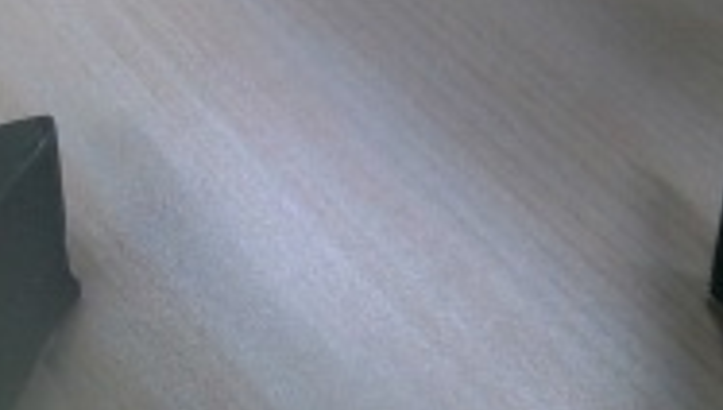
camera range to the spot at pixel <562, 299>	10.4 centimeters
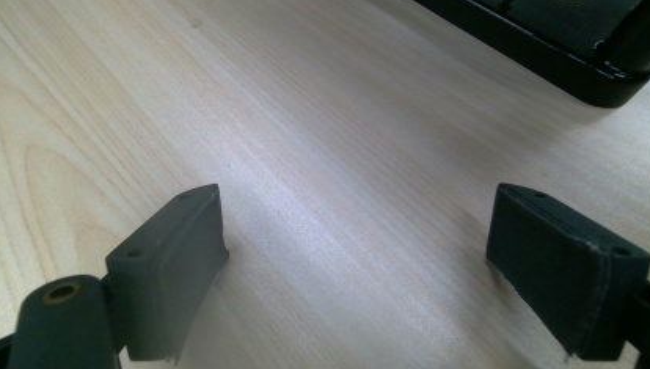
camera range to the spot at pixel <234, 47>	14.6 centimeters
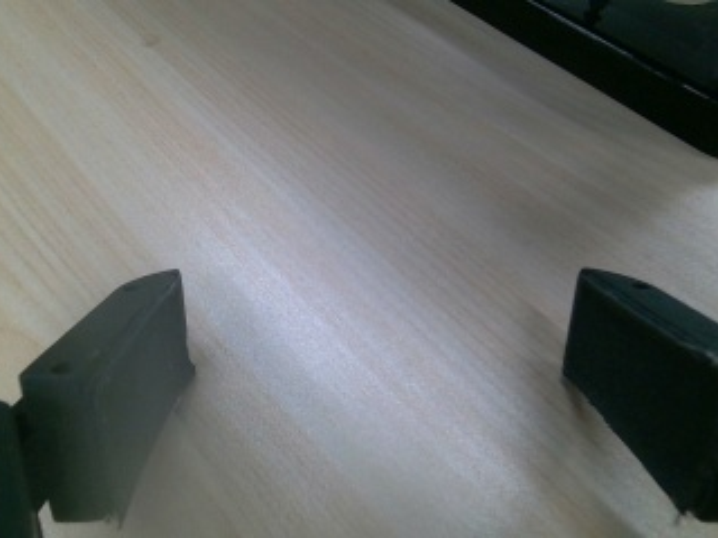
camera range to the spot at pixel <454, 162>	13.0 centimeters
